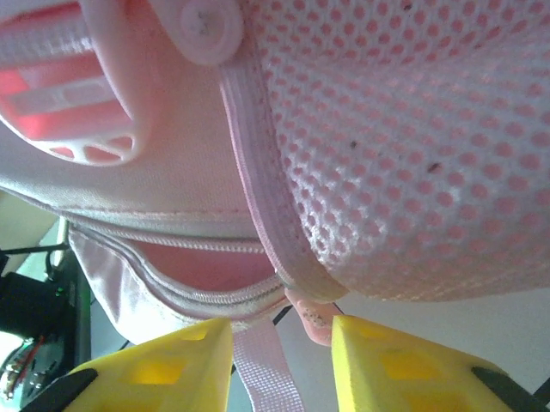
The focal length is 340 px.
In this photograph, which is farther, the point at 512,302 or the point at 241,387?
the point at 241,387

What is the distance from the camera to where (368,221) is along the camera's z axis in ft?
0.208

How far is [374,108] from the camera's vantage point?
68mm

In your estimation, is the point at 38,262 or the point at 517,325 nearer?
the point at 517,325

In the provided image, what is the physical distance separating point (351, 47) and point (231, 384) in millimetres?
173

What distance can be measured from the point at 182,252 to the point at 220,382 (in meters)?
0.058

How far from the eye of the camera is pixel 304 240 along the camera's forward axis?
72mm

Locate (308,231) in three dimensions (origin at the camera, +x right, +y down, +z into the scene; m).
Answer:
(0.007, 0.005, 0.071)

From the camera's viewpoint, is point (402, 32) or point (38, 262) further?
point (38, 262)

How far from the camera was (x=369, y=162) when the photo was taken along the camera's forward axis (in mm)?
64

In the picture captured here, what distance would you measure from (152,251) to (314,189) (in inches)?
3.43

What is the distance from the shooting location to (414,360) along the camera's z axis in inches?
2.76

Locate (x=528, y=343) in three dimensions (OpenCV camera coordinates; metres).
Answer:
(0.084, 0.044, 0.111)

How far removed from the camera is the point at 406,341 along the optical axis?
0.241ft

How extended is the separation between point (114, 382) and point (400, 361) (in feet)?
0.184

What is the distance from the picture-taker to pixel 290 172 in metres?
0.072

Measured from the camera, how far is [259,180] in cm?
7.3
